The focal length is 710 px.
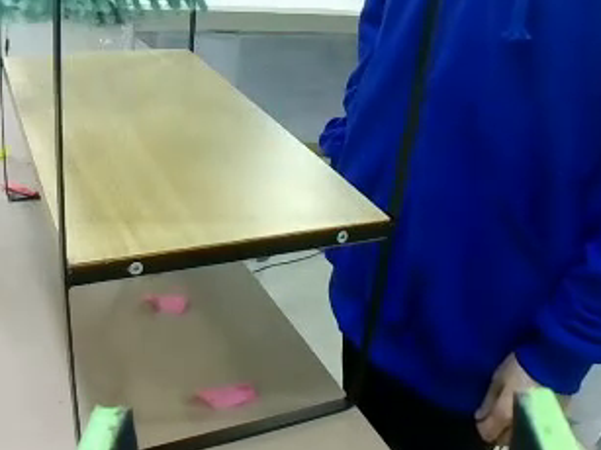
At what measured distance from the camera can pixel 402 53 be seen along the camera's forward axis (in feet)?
1.911

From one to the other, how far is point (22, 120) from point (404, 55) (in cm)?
31.8

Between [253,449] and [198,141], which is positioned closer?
[253,449]

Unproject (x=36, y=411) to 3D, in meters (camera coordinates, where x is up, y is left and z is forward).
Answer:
(-0.134, 0.189, 0.468)

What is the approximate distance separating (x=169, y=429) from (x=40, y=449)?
0.093 m

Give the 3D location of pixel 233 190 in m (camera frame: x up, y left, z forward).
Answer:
(0.022, 0.043, 0.448)

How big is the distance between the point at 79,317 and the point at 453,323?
12.94 inches

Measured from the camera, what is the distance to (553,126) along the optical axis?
1.666ft

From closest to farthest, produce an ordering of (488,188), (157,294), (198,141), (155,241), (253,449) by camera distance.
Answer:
(155,241)
(253,449)
(198,141)
(488,188)
(157,294)

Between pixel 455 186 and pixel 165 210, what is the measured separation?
265 millimetres

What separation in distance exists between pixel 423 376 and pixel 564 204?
0.234 metres

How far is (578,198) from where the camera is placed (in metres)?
0.527

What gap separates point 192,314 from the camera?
1.974 feet

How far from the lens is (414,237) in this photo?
62.0cm

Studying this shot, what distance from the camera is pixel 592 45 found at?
47.0 centimetres

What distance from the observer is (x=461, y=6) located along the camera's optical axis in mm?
532

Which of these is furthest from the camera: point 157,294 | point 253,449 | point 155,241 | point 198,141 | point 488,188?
point 157,294

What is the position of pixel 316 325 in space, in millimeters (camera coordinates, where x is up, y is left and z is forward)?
(-304, -47, 2109)

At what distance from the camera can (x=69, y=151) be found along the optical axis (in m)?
0.473

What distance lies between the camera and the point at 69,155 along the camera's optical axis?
46.9 centimetres

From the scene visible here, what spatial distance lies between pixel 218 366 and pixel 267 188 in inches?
6.57

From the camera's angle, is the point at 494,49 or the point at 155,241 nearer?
the point at 155,241

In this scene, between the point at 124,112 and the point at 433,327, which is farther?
the point at 433,327
